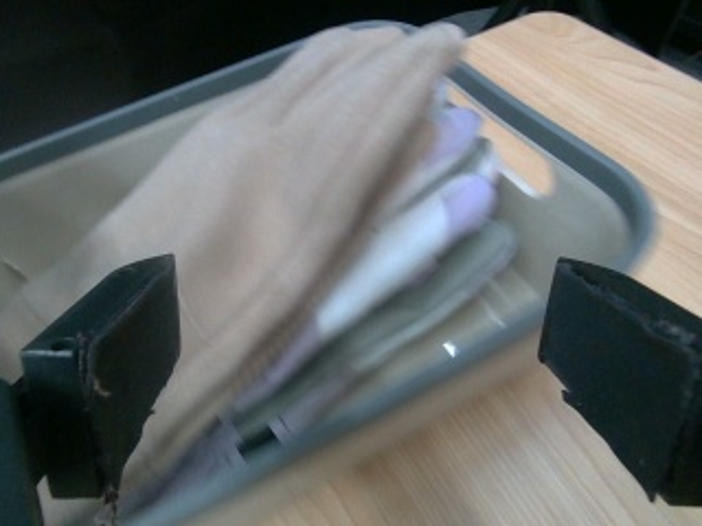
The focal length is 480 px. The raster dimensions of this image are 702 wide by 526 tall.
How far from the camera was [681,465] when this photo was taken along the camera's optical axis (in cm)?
7.1

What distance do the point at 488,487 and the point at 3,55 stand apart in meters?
1.054

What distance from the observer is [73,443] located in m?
0.063

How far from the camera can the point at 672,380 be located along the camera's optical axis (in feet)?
0.230

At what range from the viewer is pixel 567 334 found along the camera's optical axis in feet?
0.302

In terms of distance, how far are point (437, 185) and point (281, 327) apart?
9.0cm

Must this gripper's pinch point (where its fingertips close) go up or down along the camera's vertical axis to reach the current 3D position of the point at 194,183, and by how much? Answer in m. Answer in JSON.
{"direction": "up", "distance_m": 0.039}

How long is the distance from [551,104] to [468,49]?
9.3 centimetres

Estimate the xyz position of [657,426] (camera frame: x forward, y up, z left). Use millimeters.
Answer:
(73, -24, -45)

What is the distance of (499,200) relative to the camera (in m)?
0.242

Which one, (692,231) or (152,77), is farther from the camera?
(152,77)

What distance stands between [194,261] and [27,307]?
0.260 feet

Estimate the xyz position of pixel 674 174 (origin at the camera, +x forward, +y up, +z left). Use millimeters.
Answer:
(303, 54, -195)

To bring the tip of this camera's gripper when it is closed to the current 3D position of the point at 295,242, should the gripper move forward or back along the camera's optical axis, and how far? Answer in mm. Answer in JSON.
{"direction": "forward", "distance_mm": 52}

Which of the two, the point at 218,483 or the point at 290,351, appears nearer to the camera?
the point at 218,483

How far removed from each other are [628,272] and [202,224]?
147mm

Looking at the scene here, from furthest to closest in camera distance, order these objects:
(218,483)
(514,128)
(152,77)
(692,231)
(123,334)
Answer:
(152,77)
(692,231)
(514,128)
(218,483)
(123,334)

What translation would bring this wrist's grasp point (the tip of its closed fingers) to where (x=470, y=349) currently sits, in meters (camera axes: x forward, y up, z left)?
(0.031, -0.017, -0.035)

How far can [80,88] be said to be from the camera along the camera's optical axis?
3.049 feet

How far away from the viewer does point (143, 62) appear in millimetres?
953

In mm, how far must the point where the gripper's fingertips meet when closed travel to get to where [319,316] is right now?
67

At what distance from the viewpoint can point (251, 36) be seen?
102.2cm

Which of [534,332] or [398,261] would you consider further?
[398,261]

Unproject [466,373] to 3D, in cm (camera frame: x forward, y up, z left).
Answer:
(15.6, -3.5, -3.6)

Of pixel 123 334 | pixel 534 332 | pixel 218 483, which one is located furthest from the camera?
pixel 534 332

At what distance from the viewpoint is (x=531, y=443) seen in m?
0.211

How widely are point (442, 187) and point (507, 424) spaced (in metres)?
0.109
